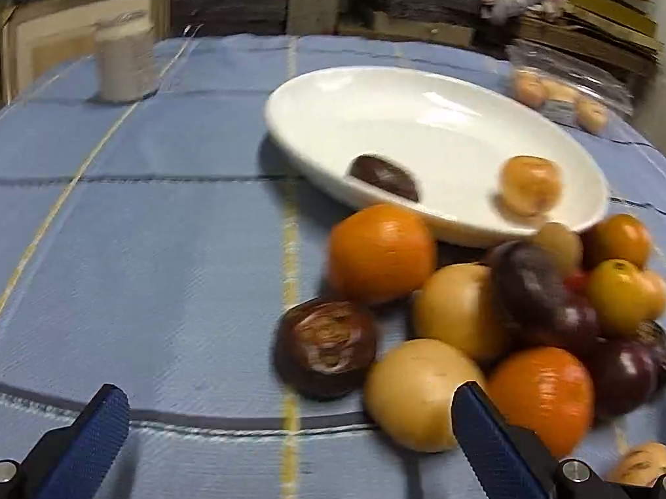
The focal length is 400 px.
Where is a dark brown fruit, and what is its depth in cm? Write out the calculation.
Location: (323, 340)
Edges: (275, 340), (375, 357)
Size in the image = √((375 − 275)² + (357 − 340)²) = 101 px
Real size ≈ 3.9 cm
Depth = focal length × real size / size in the image = 400 × 3.9 / 101 = 15.4 cm
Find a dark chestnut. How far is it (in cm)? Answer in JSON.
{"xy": [622, 366], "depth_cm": 12.7}
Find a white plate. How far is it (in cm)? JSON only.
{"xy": [447, 130], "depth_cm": 32.1}
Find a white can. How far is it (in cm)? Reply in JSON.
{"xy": [124, 38], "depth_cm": 31.4}
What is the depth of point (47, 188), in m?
0.251
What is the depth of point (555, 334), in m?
0.125
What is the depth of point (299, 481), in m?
0.131
